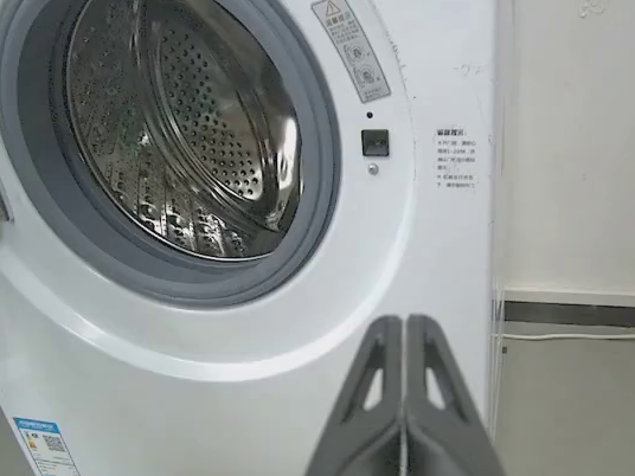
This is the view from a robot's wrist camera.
If I'm looking through this camera, how far away is the spot at pixel 482,147, in millimeters? Just the number.
Answer:
435
If I'm looking through this camera, how far away is the spot at pixel 562,250, in millimeters? Just the number.
Answer:
990
If I'm looking through this camera, how far away is the spot at pixel 7,399, in millimeters? Just the number.
Answer:
752
If I'm looking through this camera, how far away is the spot at pixel 581,297, in millimeters? Just the number.
Answer:
1009
If I'm looking through this camera, how far away is the spot at pixel 425,90, in millimeters? Just the number.
Answer:
434
If I'm looking through this camera, how far away is the spot at pixel 604,218, in millimeters? Just the number.
Answer:
943
Guess how far the spot at pixel 628,130 is from the lens. Use millimeters. Just the number.
Answer:
879
I want to know how far the spot at pixel 7,399 is from the spot at pixel 562,250. Use millimeters. Just the number.
Answer:
870
